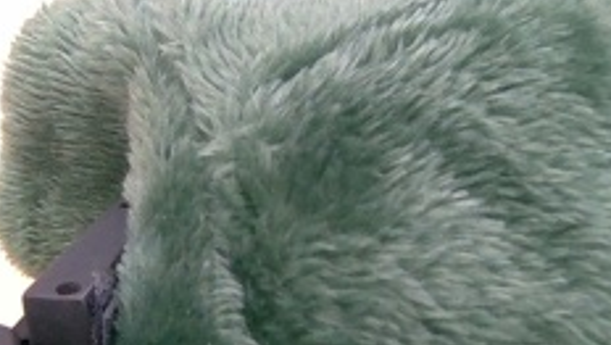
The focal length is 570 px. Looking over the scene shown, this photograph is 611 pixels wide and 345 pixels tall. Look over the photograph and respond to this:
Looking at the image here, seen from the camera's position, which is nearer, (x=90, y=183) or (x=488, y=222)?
(x=488, y=222)

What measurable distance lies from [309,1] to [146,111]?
1.03 inches

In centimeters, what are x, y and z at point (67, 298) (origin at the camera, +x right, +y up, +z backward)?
(-2.9, -1.5, -6.9)

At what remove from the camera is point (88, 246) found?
0.081 m

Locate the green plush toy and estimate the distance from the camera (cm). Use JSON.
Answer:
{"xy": [388, 240], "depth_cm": 6.4}

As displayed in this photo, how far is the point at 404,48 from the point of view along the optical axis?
69 mm

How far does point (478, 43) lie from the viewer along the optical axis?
2.70 inches

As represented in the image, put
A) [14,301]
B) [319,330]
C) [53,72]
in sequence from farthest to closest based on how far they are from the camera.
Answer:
[14,301]
[53,72]
[319,330]

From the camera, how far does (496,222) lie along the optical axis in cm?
6.4

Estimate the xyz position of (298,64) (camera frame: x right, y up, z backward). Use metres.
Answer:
(-0.001, 0.013, -0.071)

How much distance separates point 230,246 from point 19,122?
0.048 m

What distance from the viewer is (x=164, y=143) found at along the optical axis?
2.84 inches

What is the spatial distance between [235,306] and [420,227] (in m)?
0.023

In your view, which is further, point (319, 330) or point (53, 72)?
point (53, 72)

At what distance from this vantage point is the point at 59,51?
0.087 metres

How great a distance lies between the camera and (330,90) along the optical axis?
68mm

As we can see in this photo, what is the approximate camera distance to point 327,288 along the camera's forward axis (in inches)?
2.48
